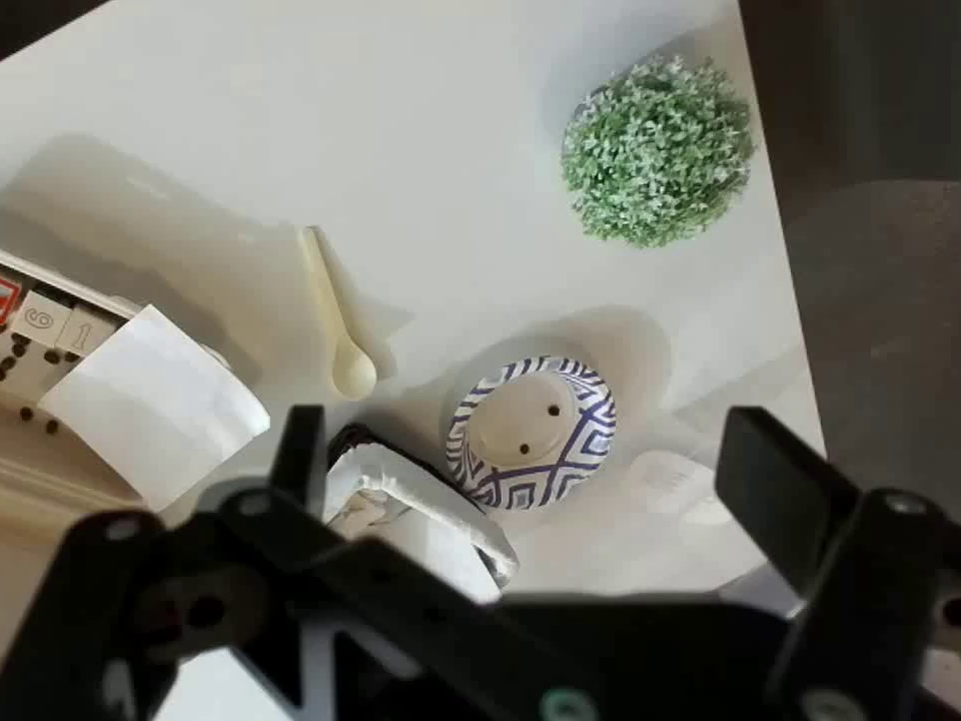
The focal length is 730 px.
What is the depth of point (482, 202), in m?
0.554
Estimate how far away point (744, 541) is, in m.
0.771
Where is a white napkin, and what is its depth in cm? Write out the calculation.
Position in the image: (149, 399)
Edge pixels: (93, 351), (219, 465)
Apparent size = √((219 - 93)² + (465 - 351)²) = 170 px
Actual size ≈ 12.4 cm
Distance from the camera = focal length · actual size / apparent size = 730 · 12.4 / 170 = 53.2 cm
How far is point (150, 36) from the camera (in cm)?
46.3
